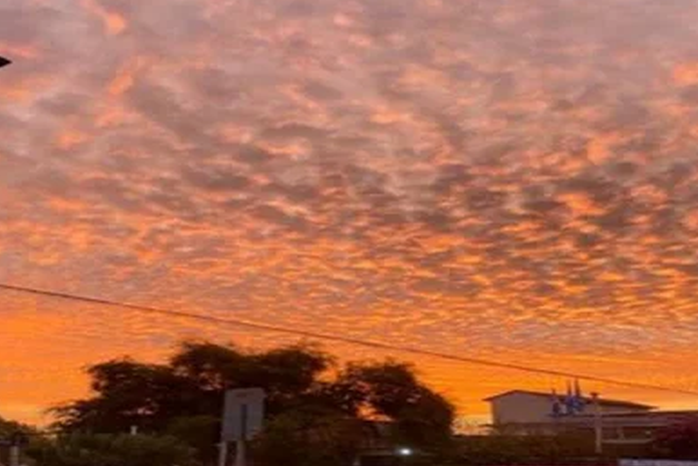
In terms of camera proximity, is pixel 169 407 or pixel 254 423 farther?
pixel 169 407

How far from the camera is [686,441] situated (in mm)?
67735

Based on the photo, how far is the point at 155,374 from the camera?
60.9 metres

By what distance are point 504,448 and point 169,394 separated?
2232cm

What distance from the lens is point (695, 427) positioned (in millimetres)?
68044

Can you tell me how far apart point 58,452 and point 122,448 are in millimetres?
2015

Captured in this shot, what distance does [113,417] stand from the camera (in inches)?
2342

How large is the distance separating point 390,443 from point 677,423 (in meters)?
25.4

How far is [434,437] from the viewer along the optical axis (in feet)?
191

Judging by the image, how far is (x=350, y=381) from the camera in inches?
2359

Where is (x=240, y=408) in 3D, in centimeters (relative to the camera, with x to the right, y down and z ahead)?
(-299, 483, 2476)

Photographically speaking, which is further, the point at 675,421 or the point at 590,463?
the point at 675,421

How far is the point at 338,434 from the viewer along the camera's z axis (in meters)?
51.9

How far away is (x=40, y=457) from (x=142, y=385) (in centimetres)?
3250

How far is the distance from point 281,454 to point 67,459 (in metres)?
23.9

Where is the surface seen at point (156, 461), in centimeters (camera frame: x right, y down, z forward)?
(-638, 759, 2980)

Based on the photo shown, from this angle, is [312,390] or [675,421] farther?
[675,421]

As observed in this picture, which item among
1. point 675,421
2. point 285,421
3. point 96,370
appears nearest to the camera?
point 285,421

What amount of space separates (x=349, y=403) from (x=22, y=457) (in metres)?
31.7

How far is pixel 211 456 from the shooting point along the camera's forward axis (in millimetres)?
56732

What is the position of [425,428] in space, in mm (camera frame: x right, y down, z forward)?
(4831, 12493, 58056)

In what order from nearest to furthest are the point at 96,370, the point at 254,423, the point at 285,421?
the point at 254,423
the point at 285,421
the point at 96,370

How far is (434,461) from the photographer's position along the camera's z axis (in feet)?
192
